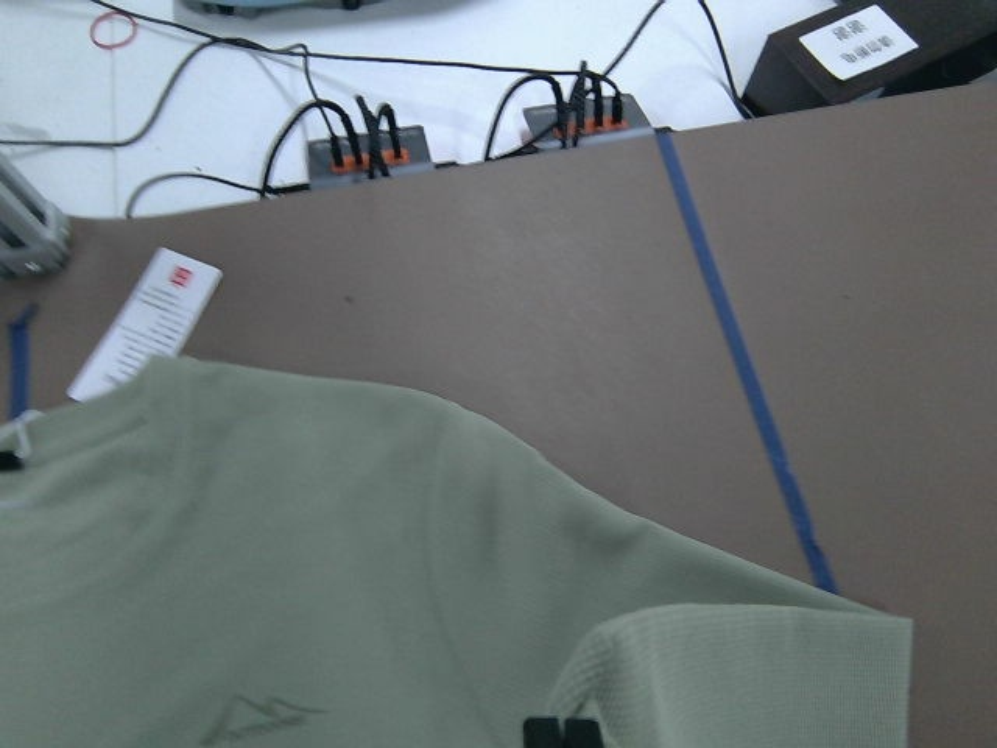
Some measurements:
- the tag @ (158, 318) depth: 41.2 cm.
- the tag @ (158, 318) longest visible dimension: 8.6 cm.
